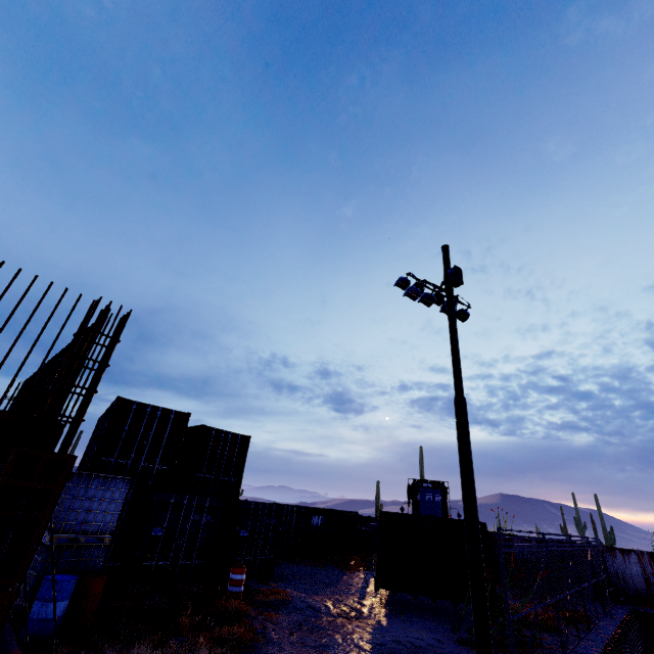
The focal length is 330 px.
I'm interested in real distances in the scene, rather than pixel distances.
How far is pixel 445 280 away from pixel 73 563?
12.4 meters

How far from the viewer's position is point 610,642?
982cm

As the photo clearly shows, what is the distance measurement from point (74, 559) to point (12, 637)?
2.21 metres

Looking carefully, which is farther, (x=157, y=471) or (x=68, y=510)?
(x=157, y=471)

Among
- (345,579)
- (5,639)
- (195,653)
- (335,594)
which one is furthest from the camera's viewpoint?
(335,594)

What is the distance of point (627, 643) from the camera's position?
1150 cm

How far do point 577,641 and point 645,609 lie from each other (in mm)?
10060

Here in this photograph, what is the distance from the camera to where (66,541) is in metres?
7.49

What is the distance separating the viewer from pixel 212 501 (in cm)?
1145

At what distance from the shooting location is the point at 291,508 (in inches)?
771

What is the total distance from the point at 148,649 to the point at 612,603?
20513 mm

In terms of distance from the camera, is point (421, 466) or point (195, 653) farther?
point (421, 466)

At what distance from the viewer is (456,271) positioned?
35.7 ft

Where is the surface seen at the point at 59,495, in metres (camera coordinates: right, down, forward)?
(-4.09, 2.57, 5.00)

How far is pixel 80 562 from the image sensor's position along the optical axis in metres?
7.18

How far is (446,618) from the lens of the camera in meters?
10.3

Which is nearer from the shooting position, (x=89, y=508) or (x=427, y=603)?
(x=89, y=508)

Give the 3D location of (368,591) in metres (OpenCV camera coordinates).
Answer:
(1.57, 10.01, 12.39)

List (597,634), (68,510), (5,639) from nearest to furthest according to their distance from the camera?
1. (5,639)
2. (68,510)
3. (597,634)

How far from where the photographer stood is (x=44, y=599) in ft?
19.6

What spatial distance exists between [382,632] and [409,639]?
0.79m

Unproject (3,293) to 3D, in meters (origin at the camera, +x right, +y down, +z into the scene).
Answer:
(-5.31, -0.55, 5.37)

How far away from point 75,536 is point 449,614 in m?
11.3
